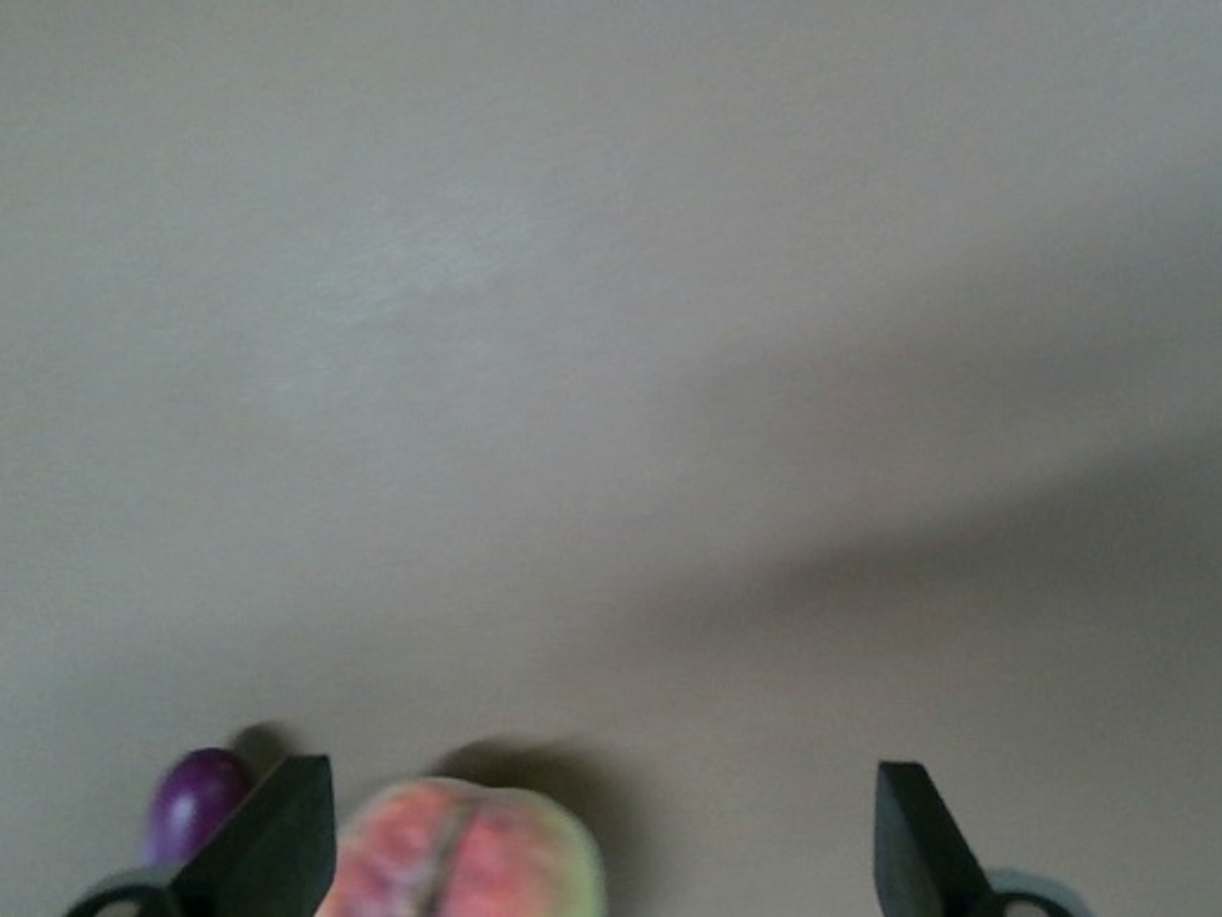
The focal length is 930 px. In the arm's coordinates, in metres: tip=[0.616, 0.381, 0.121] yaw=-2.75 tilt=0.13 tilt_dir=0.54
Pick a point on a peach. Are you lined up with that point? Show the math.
Peach: at (464, 903)
Spot straight below the gripper: (686, 587)
Error right in the image ≈ -0.055 m
Error up in the image ≈ -0.073 m
Image right, in the arm's axes = (cos(yaw), sin(yaw)) = (cos(-2.75), sin(-2.75)) = (-0.924, -0.382)
Image up, in the arm's axes = (-sin(yaw), cos(yaw)) = (0.382, -0.924)
Move = error right × image right + error up × image up = -0.055 × (-0.924, -0.382) + (-0.073) × (0.382, -0.924) = (0.023, 0.088) m
Target = tip + move = (0.616, 0.381) + (0.023, 0.088) = (0.639, 0.469) m
Distance to move = √(0.023² + 0.088²) = 0.091 m
Lined up (within 0.02 m)? 0.091 ≥ 0.02, so no
